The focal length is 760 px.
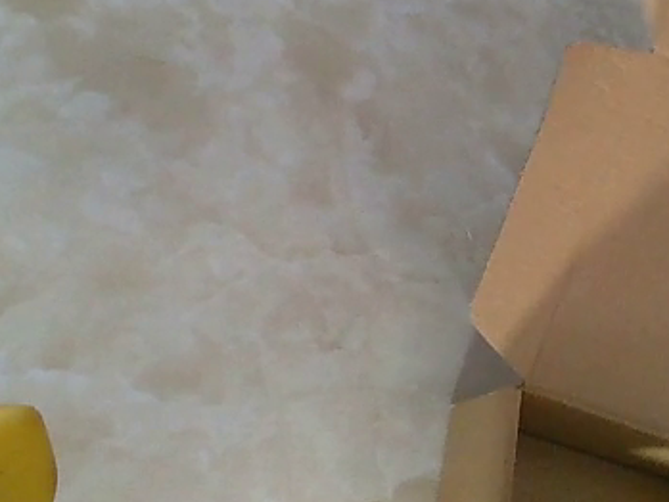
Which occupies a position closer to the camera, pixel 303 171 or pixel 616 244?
pixel 616 244

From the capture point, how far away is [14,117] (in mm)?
311

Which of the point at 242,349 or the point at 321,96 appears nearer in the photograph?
the point at 242,349

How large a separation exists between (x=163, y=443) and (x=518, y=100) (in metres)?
0.268

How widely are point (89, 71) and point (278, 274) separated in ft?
0.392

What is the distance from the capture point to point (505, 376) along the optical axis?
1.207 feet

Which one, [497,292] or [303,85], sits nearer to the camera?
[497,292]

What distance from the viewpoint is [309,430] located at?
12.69 inches

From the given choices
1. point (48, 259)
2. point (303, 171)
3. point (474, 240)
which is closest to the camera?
point (48, 259)

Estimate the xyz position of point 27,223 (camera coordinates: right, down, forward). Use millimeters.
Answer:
(-117, -11, 301)

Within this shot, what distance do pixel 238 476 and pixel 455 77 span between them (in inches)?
9.35

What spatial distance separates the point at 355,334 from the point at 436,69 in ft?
0.526

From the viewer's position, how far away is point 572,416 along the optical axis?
0.317 meters

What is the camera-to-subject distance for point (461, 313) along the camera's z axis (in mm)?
370

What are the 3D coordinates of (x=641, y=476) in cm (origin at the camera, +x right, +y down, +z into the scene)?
(15.7, 11.5, 38.2)

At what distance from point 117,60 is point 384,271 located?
0.502ft

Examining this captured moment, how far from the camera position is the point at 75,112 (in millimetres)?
322

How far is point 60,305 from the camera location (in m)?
0.298

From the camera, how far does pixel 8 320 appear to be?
289 millimetres

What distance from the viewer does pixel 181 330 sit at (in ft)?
1.028

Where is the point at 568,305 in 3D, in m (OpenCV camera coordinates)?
(0.081, 0.019, 0.257)

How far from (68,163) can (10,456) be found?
9.41 inches

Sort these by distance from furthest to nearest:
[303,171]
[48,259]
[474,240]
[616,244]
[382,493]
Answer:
[474,240] → [303,171] → [382,493] → [48,259] → [616,244]
